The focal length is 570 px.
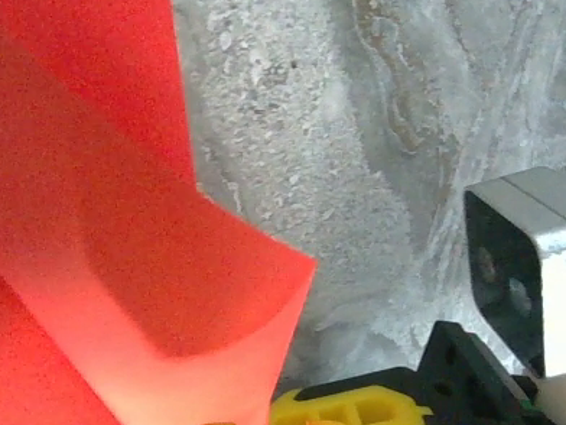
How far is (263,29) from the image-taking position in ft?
0.455

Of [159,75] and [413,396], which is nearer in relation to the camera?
[159,75]

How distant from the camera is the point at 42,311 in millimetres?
97

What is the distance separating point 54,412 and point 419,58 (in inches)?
6.39

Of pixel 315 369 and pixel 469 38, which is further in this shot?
pixel 469 38

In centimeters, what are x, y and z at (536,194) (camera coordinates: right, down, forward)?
(6.3, -0.4, 14.3)

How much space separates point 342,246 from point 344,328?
0.108ft

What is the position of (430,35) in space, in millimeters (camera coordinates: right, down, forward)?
(52, -62, 205)

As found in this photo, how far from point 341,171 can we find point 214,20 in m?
0.069

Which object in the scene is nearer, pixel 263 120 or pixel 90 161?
pixel 90 161

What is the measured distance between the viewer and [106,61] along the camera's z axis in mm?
100

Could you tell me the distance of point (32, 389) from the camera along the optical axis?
0.327 feet

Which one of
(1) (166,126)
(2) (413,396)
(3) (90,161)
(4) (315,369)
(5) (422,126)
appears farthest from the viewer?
(5) (422,126)

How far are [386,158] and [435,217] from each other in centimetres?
5.7

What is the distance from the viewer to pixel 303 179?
16.5 cm

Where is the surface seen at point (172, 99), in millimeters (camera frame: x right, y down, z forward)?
(-22, -23, 114)

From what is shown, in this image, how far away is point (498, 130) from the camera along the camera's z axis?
11.04 inches

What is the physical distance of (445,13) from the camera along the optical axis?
211mm

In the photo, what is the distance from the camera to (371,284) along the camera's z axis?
21.3 centimetres

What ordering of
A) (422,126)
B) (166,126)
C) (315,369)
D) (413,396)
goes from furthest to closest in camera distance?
(422,126) > (315,369) > (413,396) > (166,126)

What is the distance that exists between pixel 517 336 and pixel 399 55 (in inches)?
3.82

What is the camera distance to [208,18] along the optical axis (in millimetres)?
124
